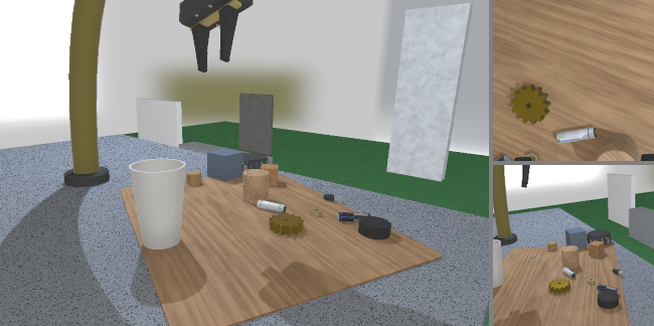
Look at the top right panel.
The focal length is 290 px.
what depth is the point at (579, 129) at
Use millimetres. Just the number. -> 372
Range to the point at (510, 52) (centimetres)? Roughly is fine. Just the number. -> 38
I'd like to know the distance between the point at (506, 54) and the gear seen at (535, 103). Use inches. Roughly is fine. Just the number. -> 3
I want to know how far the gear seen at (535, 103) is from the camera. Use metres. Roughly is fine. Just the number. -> 0.37
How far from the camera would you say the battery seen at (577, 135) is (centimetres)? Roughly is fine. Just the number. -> 37
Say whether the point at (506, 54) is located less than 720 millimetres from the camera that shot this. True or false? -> true
